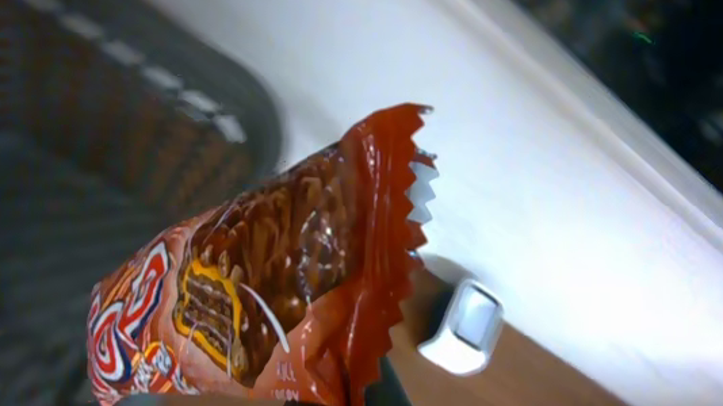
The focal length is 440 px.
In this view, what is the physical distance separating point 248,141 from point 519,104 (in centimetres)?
28.8

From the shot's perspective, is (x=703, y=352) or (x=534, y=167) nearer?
(x=534, y=167)

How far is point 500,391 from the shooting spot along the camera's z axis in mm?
750

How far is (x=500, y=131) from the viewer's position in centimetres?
50.2

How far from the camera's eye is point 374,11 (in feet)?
1.436

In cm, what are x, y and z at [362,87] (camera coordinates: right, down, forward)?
(0.0, -13.6, 51.3)

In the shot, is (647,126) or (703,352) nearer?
(647,126)

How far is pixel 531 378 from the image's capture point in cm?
80.3

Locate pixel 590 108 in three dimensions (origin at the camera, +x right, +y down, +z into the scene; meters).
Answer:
(0.238, -0.098, 0.456)

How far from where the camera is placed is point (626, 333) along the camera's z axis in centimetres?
72.7

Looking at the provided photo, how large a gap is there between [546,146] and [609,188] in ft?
0.312

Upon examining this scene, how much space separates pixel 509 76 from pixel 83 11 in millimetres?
384

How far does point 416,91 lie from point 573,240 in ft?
0.998

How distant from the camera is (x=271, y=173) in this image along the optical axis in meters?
0.326

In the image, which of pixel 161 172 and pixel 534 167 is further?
pixel 534 167

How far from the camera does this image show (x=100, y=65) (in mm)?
363

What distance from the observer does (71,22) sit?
13.18 inches

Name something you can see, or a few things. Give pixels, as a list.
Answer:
- red snack packet (268, 283)
